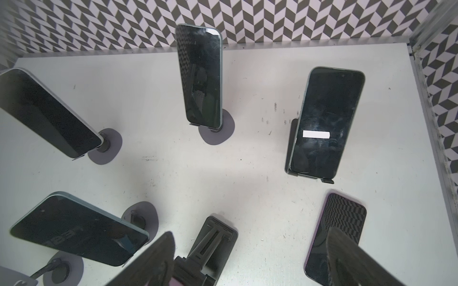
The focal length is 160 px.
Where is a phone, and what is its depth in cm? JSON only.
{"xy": [65, 224], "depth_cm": 21.6}
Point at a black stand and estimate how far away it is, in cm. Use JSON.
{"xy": [104, 154], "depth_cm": 37.8}
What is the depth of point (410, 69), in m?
0.37
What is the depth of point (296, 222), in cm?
30.4
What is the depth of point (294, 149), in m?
0.25
